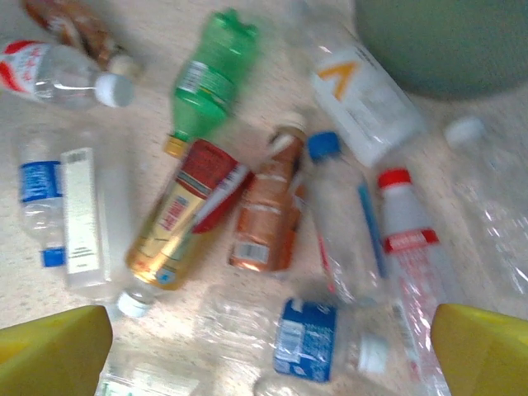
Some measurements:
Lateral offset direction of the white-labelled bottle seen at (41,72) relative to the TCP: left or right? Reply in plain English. The side of the gripper that the white-labelled bottle seen at (41,72) is on is the left.
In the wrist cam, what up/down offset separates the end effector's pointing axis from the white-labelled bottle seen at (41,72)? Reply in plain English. The up/down offset of the white-labelled bottle seen at (41,72) from the tool axis, in the end effector's frame, is 1.9 inches up.
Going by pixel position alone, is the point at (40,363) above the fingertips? No.
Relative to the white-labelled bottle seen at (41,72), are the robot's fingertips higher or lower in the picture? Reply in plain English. The robot's fingertips are lower in the picture.
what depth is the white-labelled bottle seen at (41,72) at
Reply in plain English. The photo places the white-labelled bottle seen at (41,72) at a depth of 11.8 inches.
